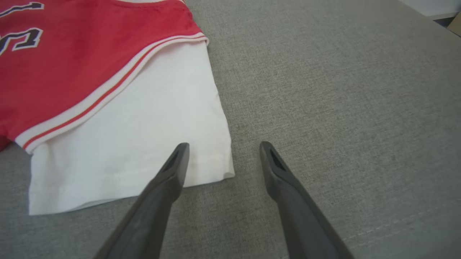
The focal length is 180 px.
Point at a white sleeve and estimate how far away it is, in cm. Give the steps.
Pixel: (137, 136)
Edges: (42, 143), (222, 107)
Size in pixels = √((222 − 42)² + (143 − 107)²) = 184 px
Physical size ≈ 12.6 cm
Depth = focal length × physical size ÷ size in pixels = 180 × 12.6 ÷ 184 = 12.3 cm
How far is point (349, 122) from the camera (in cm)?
12.1
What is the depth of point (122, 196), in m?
0.10
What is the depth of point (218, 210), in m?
0.10
